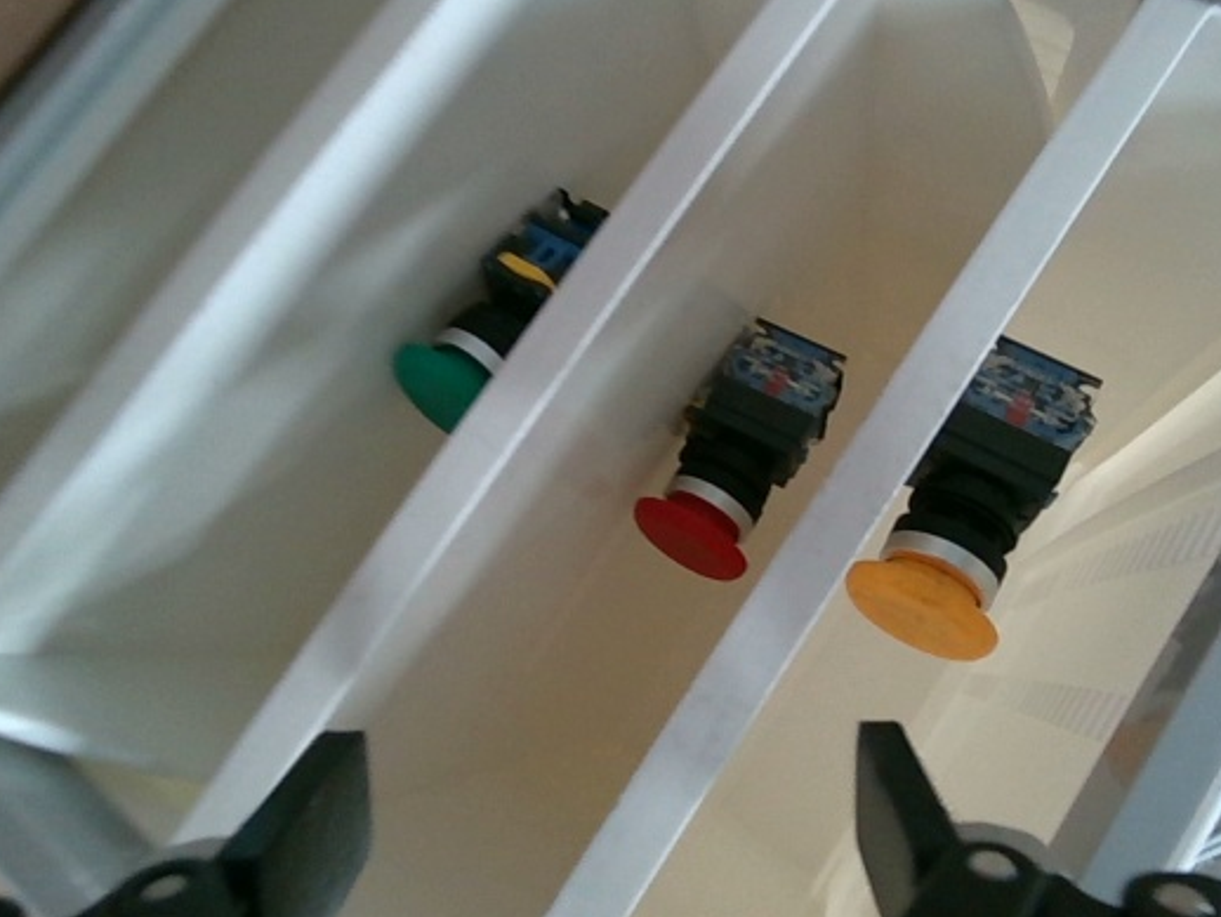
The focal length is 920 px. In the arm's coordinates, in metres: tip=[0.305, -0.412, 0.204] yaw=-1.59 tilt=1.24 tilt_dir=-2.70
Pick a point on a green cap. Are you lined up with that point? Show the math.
Green cap: at (439, 375)
Going straight down, the gripper lands at: (193, 407)
Offset right in the image ≈ 0.047 m
Offset up in the image ≈ -0.034 m (as if seen from straight overhead; perspective puts the point's pixel above the landing spot)
Image right, in the arm's axes = (cos(yaw), sin(yaw)) = (cos(-1.59), sin(-1.59)) = (-0.019, -1.000)
Image up, in the arm's axes = (-sin(yaw), cos(yaw)) = (1.000, -0.019)
Move = offset right × image right + offset up × image up = 0.047 × (-0.019, -1.000) + (-0.034) × (1.000, -0.019) = (-0.035, -0.046) m
New position = tip + move = (0.305, -0.412) + (-0.035, -0.046) = (0.270, -0.458) m
Length of the move = √((-0.035)² + (-0.046)²) = 0.058 m
Lined up (within 0.02 m)? 0.058 ≥ 0.02, so no
